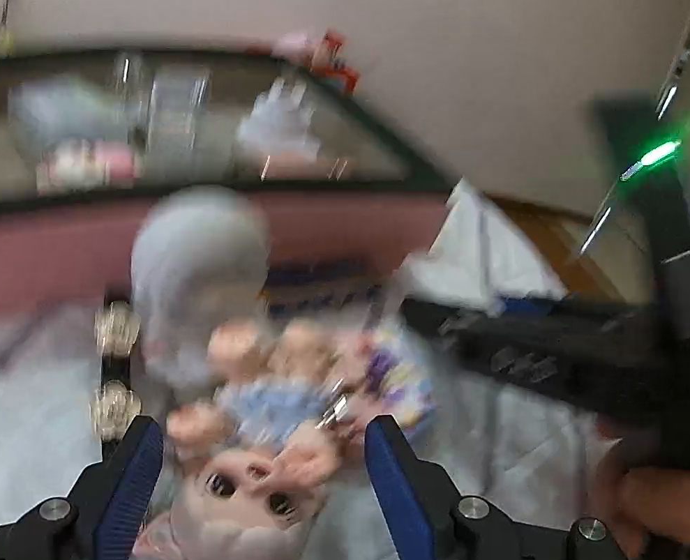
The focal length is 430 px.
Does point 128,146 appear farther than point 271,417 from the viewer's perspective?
Yes

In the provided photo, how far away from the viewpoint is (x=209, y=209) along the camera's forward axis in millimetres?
127

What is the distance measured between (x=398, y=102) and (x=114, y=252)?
66.71 inches

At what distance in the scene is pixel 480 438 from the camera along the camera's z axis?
175 millimetres

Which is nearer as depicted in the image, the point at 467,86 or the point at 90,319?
the point at 90,319

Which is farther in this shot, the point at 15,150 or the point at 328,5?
the point at 328,5

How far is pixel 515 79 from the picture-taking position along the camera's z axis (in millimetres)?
1778

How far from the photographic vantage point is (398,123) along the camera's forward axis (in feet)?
5.66

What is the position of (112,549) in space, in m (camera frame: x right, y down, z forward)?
(-0.042, 0.051, 0.061)

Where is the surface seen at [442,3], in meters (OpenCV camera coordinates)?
(0.431, -1.065, 1.397)

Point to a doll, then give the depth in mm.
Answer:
(250, 482), 93 mm

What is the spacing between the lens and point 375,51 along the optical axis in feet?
4.78

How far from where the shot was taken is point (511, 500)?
154 mm

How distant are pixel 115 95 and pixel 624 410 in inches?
12.39

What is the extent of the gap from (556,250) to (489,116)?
3.064ft

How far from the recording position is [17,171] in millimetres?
201

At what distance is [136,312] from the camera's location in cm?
13.5

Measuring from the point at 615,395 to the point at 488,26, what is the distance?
189.4 cm
